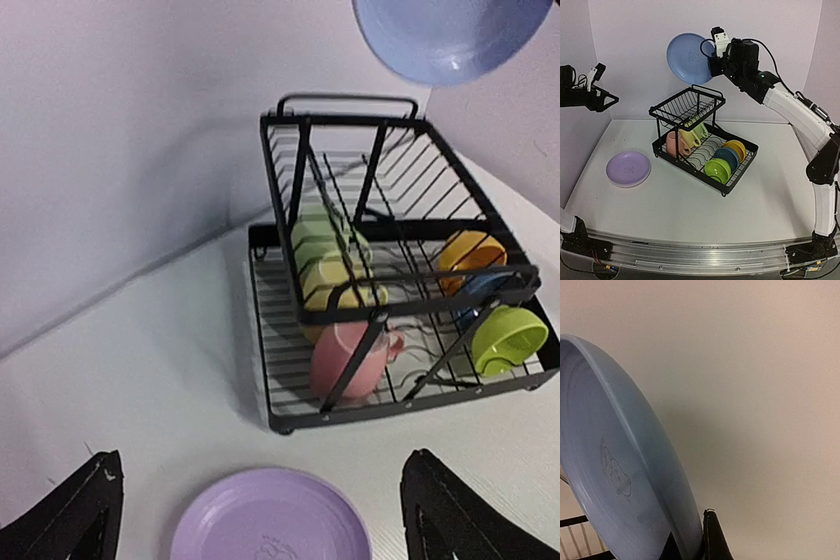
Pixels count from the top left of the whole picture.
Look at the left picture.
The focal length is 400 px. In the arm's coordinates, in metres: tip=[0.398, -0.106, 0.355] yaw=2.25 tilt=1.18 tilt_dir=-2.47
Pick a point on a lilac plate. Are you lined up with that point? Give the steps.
Lilac plate: at (272, 519)
Going straight down, the gripper lands at: (254, 546)
Error right in the picture ≈ 0.019 m
Error up in the picture ≈ 0.030 m
Picture right, in the arm's axes = (cos(yaw), sin(yaw)) = (cos(2.25), sin(2.25)) = (-0.628, 0.778)
Picture up, in the arm's axes = (-sin(yaw), cos(yaw)) = (-0.778, -0.628)
Move = error right × picture right + error up × picture up = 0.019 × (-0.628, 0.778) + 0.030 × (-0.778, -0.628) = (-0.035, -0.004) m
Target = tip + move = (0.398, -0.106) + (-0.035, -0.004) = (0.363, -0.110) m
Length of the move = √((-0.035)² + (-0.004)²) = 0.035 m
Lined up (within 0.02 m)? 0.035 ≥ 0.02, so no
